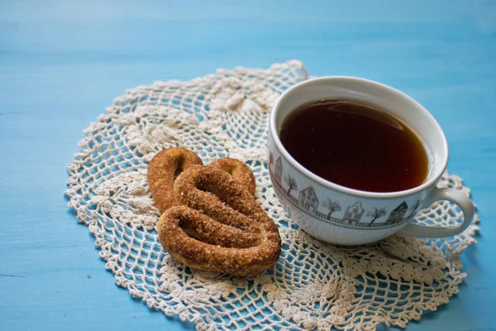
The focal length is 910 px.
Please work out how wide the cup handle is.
approx. 2.6 cm
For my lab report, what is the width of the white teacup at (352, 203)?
approx. 8.8 cm
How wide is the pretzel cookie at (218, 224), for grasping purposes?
approx. 6.6 cm
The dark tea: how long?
approx. 8.5 cm
